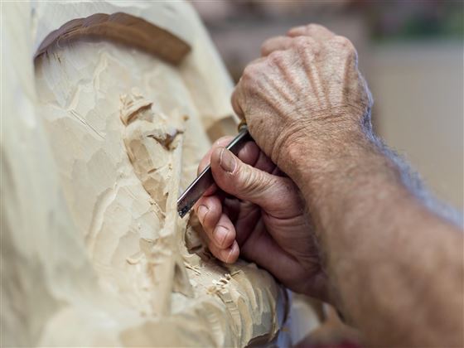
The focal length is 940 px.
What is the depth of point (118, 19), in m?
0.714
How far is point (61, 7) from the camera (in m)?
0.647
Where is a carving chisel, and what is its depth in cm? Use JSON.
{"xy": [208, 175], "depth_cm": 69.3}
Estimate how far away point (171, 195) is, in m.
0.659
